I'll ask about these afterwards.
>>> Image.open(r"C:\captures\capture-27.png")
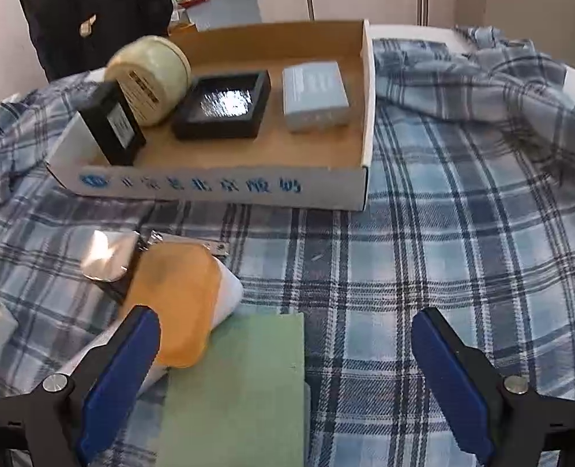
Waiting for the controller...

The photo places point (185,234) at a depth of 22 cm.
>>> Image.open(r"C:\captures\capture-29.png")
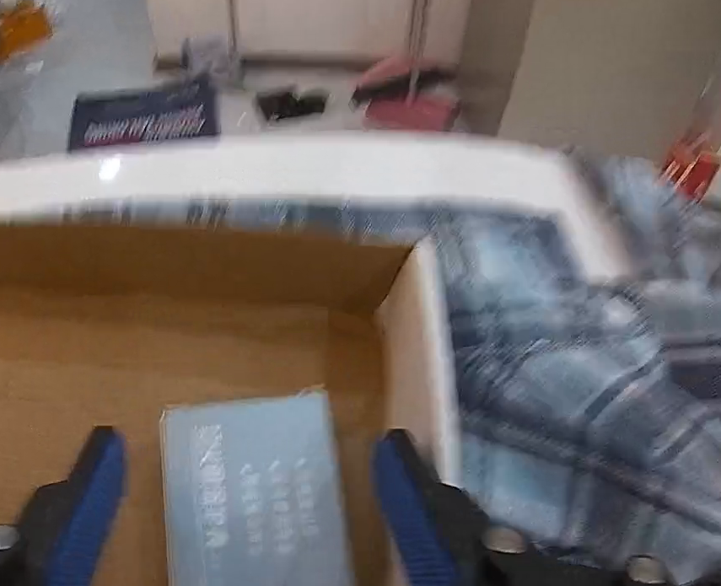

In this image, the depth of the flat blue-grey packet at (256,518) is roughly 12 cm.
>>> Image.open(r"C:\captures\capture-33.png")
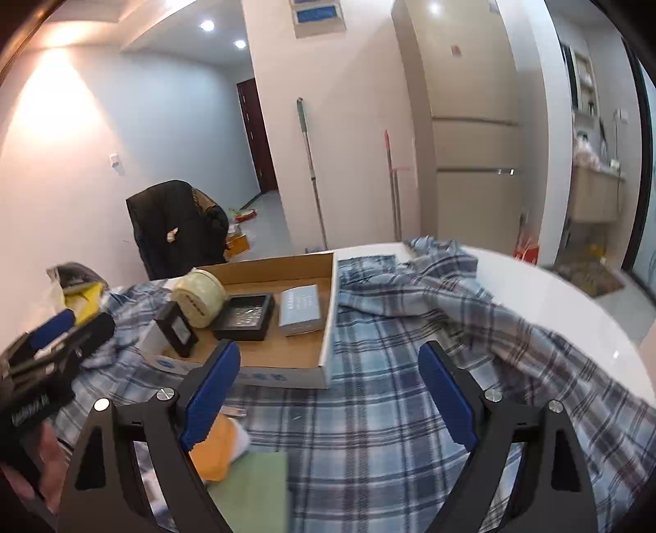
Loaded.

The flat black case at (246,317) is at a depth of 30 cm.
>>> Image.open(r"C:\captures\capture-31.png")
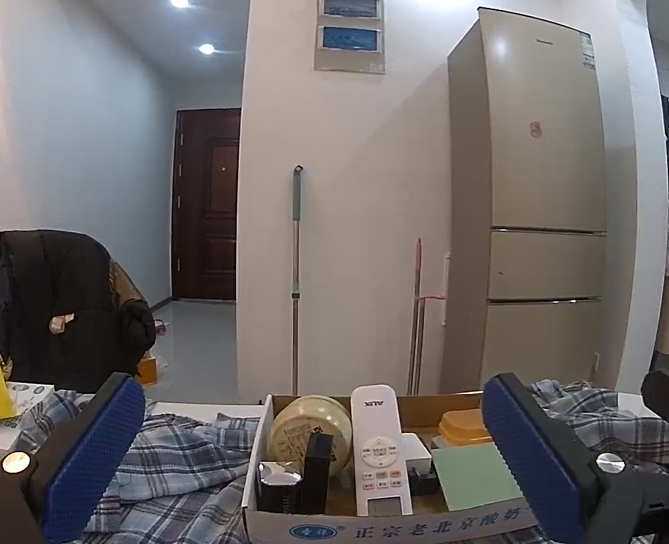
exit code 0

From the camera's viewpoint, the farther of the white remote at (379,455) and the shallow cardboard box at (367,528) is the white remote.
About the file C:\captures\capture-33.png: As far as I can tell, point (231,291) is 37 cm from the camera.
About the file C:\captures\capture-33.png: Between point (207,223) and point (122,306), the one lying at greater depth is point (207,223).
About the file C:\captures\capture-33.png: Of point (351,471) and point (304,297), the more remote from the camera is point (304,297).
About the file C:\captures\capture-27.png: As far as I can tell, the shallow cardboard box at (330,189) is 20 cm from the camera.
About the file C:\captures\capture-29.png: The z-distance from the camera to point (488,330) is 18 cm.
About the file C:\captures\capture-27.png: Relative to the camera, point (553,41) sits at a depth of 86 cm.
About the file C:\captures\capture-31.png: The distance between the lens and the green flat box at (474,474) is 30 cm.
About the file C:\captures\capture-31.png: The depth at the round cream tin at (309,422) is 31 cm.
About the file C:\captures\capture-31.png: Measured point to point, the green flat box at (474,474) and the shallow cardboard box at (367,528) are 12 cm apart.
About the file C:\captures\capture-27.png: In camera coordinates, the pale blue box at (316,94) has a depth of 25 cm.
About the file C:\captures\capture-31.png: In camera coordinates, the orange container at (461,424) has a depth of 35 cm.
